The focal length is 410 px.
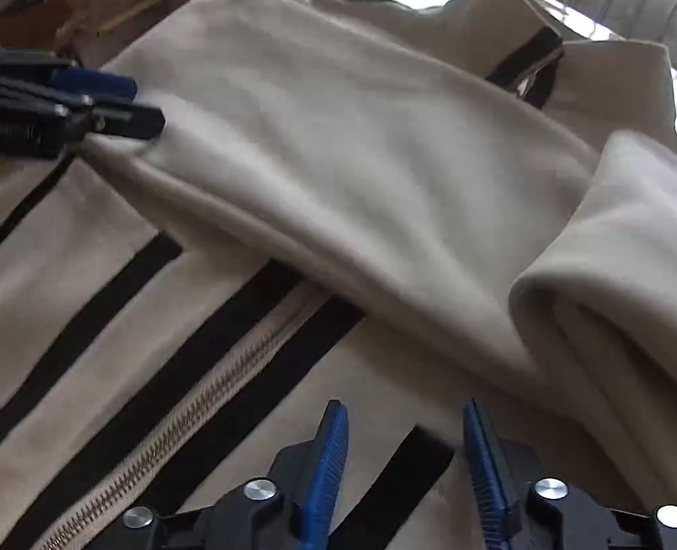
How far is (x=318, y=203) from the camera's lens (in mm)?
149

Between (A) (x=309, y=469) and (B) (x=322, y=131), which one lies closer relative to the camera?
(A) (x=309, y=469)

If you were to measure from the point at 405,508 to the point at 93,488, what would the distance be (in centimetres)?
10.2

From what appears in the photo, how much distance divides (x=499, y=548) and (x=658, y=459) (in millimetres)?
67

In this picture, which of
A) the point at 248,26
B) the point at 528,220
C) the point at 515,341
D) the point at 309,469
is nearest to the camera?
the point at 309,469

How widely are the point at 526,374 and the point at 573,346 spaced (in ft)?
0.054

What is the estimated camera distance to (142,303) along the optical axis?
5.44 inches

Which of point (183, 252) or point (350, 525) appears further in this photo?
point (183, 252)

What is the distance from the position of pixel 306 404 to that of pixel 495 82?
0.664 feet

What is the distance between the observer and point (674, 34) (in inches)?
45.41

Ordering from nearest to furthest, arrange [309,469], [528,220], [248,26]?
[309,469] < [528,220] < [248,26]

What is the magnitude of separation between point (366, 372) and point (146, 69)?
0.219 metres

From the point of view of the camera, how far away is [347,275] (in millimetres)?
134

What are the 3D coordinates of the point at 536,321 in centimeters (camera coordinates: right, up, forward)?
(5.6, -1.3, 10.6)

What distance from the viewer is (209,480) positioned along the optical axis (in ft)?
0.355

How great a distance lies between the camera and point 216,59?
0.209m

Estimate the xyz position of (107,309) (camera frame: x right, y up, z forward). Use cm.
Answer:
(-8.8, -1.0, 13.6)

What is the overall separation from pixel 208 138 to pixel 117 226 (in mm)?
54

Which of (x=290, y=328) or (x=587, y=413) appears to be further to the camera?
(x=290, y=328)

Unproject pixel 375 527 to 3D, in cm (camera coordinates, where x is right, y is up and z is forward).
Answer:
(0.8, -7.2, 10.1)

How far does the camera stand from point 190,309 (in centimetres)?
13.7

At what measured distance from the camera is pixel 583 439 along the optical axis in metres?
0.109

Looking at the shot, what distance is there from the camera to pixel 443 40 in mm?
227
